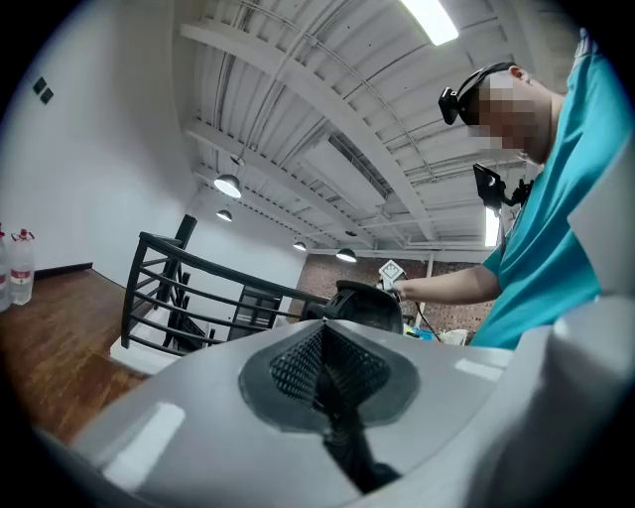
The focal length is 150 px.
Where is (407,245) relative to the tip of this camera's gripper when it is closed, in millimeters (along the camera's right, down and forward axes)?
(2183, -158, 3425)

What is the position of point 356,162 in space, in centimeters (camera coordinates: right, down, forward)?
(56.9, -141.3, 219.5)

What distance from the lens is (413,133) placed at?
150.2 cm

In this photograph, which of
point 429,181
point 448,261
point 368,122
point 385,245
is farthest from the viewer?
point 385,245

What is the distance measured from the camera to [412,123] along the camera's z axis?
1.39 meters

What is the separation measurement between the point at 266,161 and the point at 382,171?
220.8cm

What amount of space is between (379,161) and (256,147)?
7.422 feet

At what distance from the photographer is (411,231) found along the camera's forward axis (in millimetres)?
3288

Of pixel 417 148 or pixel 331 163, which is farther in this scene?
pixel 331 163

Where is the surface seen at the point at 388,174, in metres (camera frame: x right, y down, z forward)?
(1.029, -1.162, 2.059)

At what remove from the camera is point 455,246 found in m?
2.70

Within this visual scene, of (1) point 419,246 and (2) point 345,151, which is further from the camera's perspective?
(1) point 419,246

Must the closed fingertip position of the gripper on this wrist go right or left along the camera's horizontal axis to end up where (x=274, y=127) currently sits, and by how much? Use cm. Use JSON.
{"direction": "left", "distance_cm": 77.9}

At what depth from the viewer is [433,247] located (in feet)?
10.01

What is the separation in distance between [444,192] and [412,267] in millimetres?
1902

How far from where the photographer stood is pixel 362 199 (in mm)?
2767

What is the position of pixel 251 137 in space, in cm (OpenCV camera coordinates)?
(-128.6, -207.3, 224.8)

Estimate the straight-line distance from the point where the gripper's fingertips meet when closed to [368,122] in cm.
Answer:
236.9

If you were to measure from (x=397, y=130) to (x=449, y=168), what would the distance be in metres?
1.00

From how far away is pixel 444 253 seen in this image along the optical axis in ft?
9.66

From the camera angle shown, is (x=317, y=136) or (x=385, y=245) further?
(x=385, y=245)

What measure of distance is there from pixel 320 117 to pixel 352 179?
1084 mm

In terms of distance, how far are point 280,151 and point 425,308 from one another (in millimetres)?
4355

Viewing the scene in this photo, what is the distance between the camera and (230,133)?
2189 mm

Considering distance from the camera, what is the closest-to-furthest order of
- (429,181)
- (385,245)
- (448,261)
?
(429,181)
(448,261)
(385,245)

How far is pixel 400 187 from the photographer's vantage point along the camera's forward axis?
219.8cm
